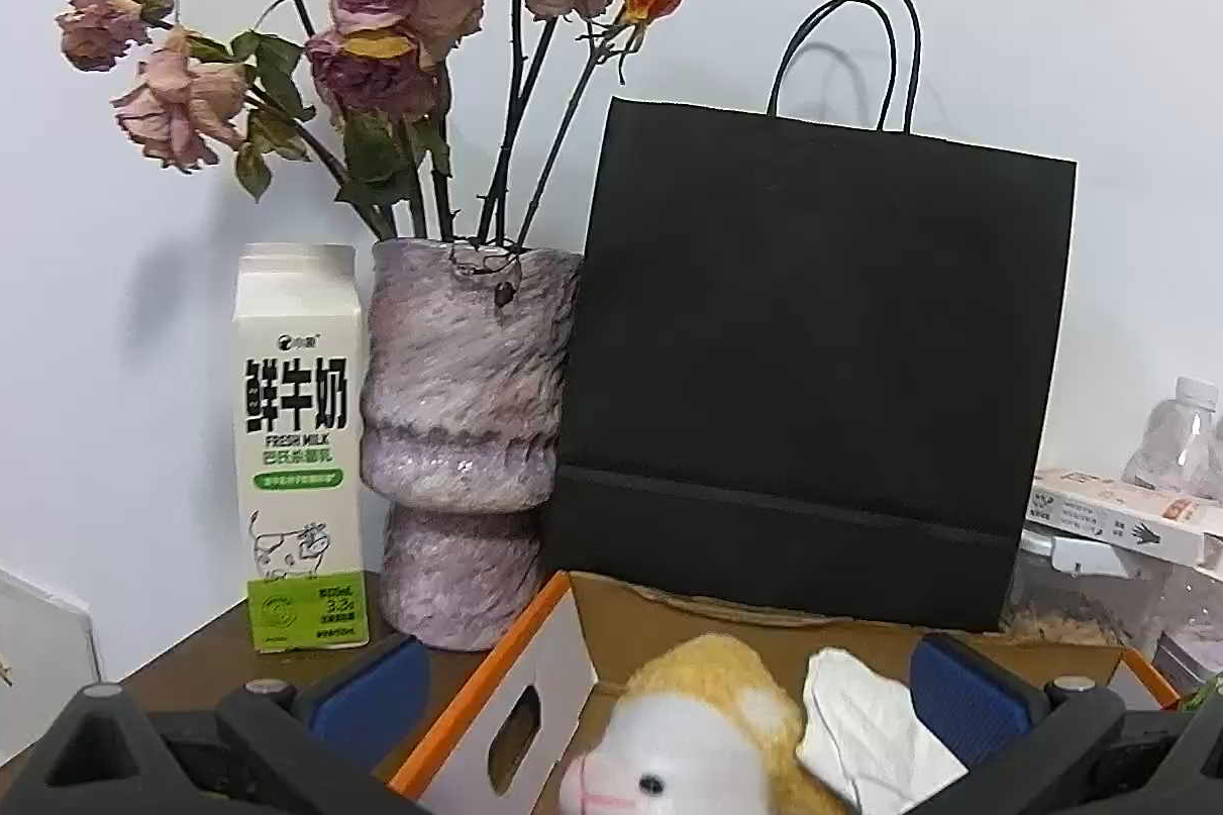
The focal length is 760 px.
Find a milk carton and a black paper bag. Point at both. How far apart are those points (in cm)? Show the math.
Milk carton: pixel (301, 362), depth ≈ 36.8 cm
Black paper bag: pixel (812, 352), depth ≈ 37.6 cm
Difference across the image ≈ 27.0 cm
Depth difference = 37.6 - 36.8 = 0.8 cm
Straight-line distance = sqrt(difference across the image^2 + depth difference^2) = sqrt(27.0^2 + 0.8^2) = 27.0 cm
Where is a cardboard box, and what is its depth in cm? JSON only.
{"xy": [553, 681], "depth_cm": 35.3}
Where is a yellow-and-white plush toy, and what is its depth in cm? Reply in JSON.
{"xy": [694, 762], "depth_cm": 19.6}
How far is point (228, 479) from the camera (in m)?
0.566
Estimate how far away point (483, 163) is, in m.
0.491
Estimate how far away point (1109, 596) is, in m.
0.384
